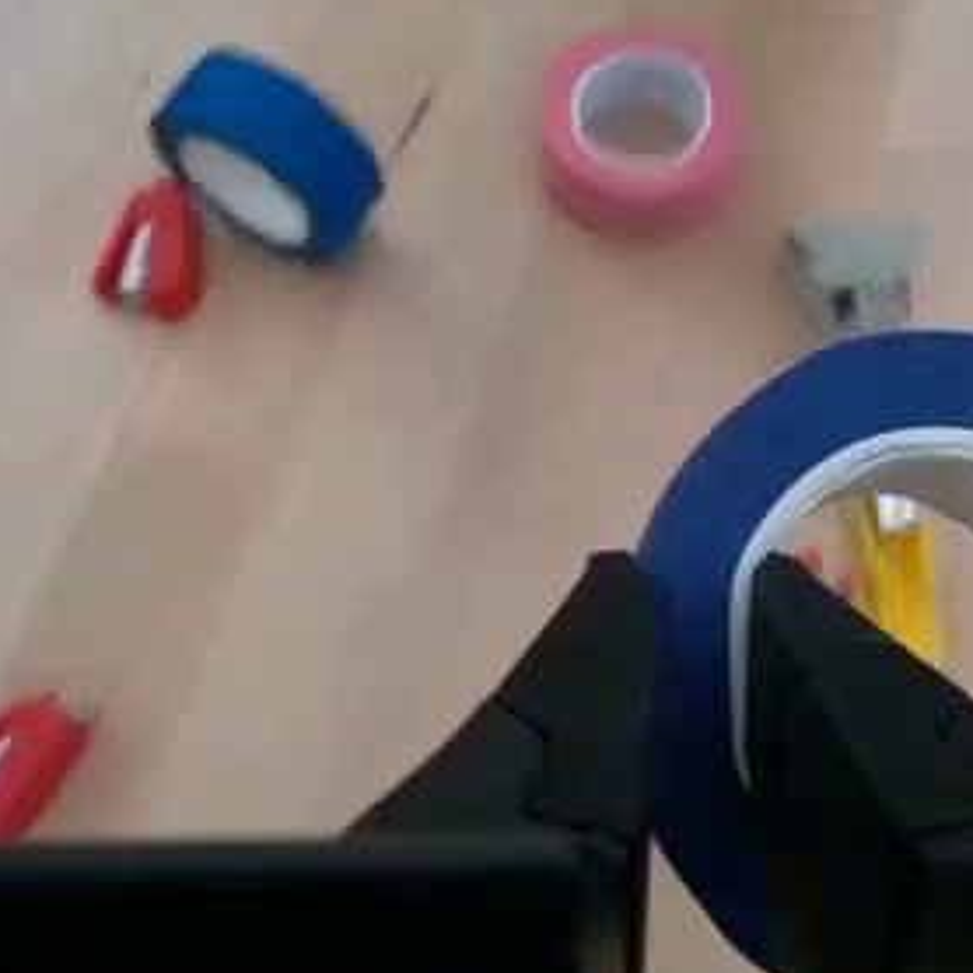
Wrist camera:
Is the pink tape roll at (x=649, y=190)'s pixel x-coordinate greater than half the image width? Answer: yes
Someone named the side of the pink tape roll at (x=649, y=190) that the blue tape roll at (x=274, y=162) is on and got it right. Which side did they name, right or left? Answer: left
